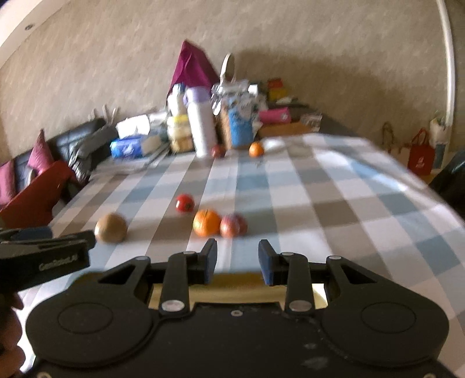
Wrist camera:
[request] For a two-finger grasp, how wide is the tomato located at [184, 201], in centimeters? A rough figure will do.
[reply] That'd be about 3 centimeters.
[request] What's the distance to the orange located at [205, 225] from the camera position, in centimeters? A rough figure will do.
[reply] I'd estimate 30 centimeters.
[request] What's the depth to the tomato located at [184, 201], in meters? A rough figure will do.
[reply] That's 0.35 meters.
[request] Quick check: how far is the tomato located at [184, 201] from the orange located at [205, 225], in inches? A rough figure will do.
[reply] About 3 inches, straight-line.
